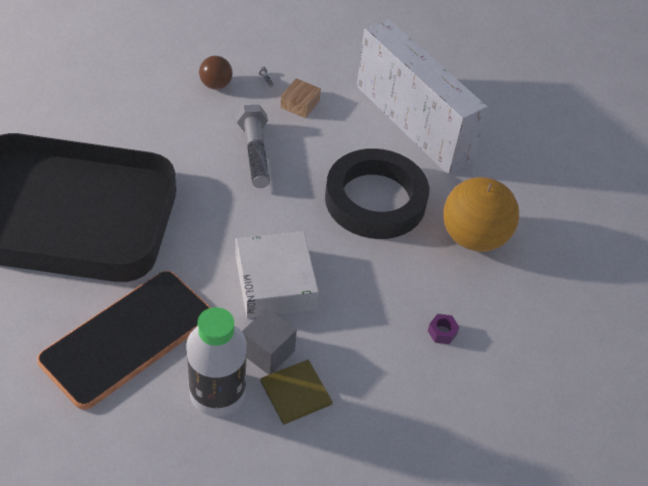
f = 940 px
Query: What's the distance from my viewpoint to the block seen at (300,97)? No need to be exact. Spell it out.
Result: One thousand one hundred millimetres.
Query: What's the distance from my viewpoint to the box seen at (276,274)? No need to be exact. Spell it out.
Result: Nine hundred twenty-one millimetres.
Query: What's the distance from my viewpoint to the tray seen at (63,207)? No need to be exact. Spell it out.
Result: Nine hundred ninety millimetres.
Query: What's the distance from my viewpoint to point (562,180)? No need to be exact. Spell it out.
Result: One thousand seventy-five millimetres.
Query: What's the distance from my viewpoint to point (249,170)? No need to be exact. Spell it out.
Result: One thousand forty-eight millimetres.
Query: What's the distance from my viewpoint to point (442,32)? No need to be exact. Spell it out.
Result: One thousand two hundred thirty-one millimetres.
Query: Range to point (152,175)? No need to be exact. Spell it out.
Result: One thousand twenty-eight millimetres.
Query: how far away is the block seen at (300,97) from the box seen at (276,274)
No need to be exact. Spell it out.
Result: Two hundred sixty-nine millimetres.
